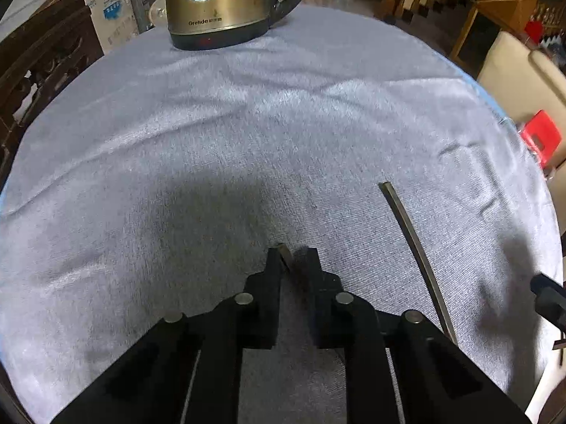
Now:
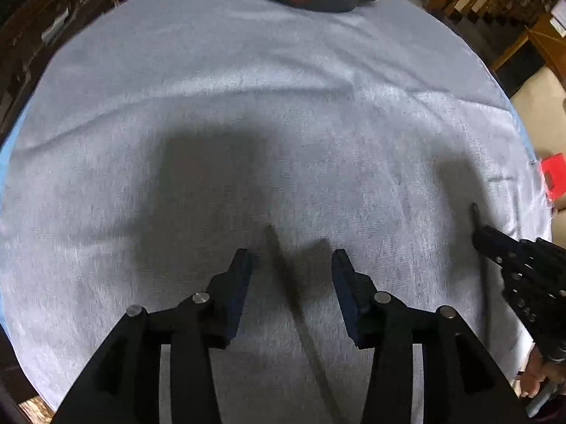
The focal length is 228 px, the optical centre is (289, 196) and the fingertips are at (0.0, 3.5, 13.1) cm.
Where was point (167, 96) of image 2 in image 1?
[95, 157]
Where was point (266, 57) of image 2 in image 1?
[167, 104]
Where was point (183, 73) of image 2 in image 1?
[107, 135]
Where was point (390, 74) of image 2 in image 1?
[292, 80]
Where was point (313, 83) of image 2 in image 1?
[207, 113]
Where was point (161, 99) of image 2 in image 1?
[91, 160]
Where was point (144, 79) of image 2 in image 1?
[83, 145]
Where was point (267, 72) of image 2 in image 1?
[167, 116]
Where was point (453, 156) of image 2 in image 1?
[380, 138]
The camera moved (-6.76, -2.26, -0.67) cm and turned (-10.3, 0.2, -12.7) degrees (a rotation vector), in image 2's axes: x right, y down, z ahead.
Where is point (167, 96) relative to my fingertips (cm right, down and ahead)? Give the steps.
In image 1: (95, 157)
Lens distortion: too large to triangulate
Estimated depth ≈ 14.1 cm
Right of the camera ≈ -9.2 cm
Down from the camera ≈ -7.6 cm
Offset = (right, down, depth) - fingertips = (-9.2, -7.6, 14.1) - (0.0, 3.5, 13.1) = (-9.2, -11.1, 1.0) cm
Is that point where the fingertips would close? no
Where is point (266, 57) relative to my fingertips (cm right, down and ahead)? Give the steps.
In image 1: (167, 104)
Lens distortion: too large to triangulate
Estimated depth ≈ 16.4 cm
Right of the camera ≈ -1.9 cm
Down from the camera ≈ -11.6 cm
Offset = (right, down, depth) - fingertips = (-1.9, -11.6, 16.4) - (0.0, 3.5, 13.1) = (-1.9, -15.1, 3.3) cm
Is that point where the fingertips would close? no
